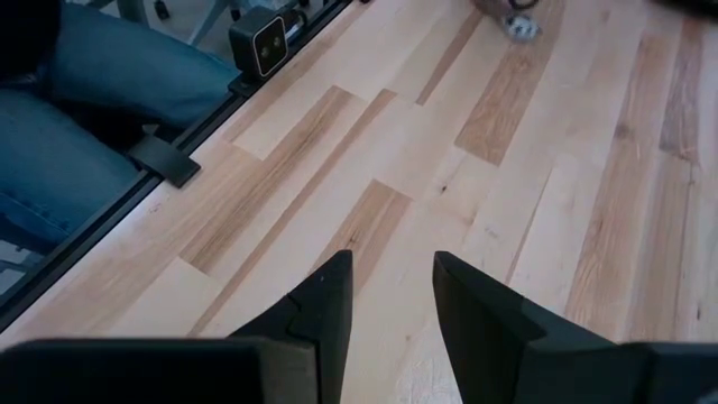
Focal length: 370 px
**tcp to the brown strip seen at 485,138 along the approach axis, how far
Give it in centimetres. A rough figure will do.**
25 cm

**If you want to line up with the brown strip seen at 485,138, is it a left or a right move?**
right

